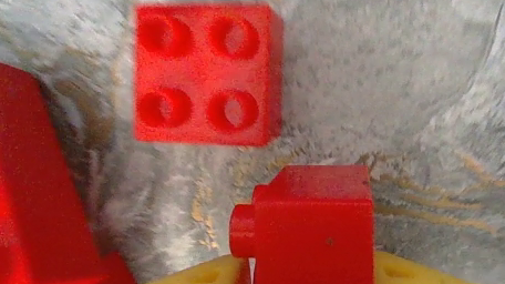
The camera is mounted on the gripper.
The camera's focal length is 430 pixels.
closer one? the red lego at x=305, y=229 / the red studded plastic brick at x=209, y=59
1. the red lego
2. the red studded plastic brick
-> 1
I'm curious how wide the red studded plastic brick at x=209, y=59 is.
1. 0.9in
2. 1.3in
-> 2
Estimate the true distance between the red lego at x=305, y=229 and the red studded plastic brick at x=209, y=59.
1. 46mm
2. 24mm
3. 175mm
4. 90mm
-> 1
